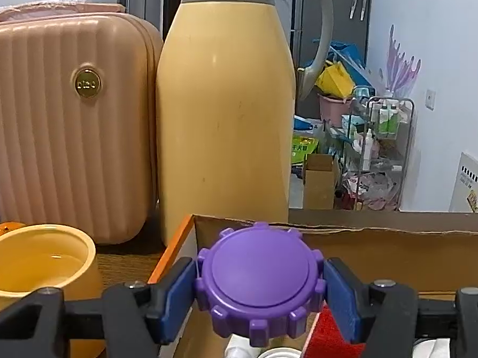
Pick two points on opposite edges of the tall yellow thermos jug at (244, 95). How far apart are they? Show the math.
Physical span ≈ 13.4 cm
Edge pixels: (156, 85), (296, 102)
Apparent span = √((296 - 156)² + (102 - 85)²) = 141 px
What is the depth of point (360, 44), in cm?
277.7
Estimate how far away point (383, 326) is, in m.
0.081
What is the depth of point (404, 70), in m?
2.028
